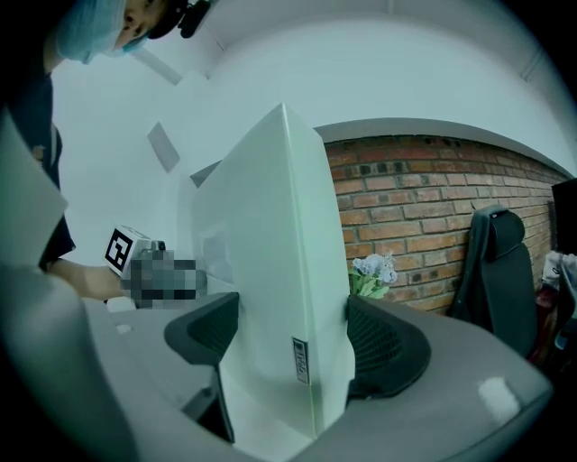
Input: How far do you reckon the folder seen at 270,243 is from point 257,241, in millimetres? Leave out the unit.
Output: 11
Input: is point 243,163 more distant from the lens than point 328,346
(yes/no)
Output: yes
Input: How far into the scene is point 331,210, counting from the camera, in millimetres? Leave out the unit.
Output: 84
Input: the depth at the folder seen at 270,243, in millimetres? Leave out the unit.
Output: 70
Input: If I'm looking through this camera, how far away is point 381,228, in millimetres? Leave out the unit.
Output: 418
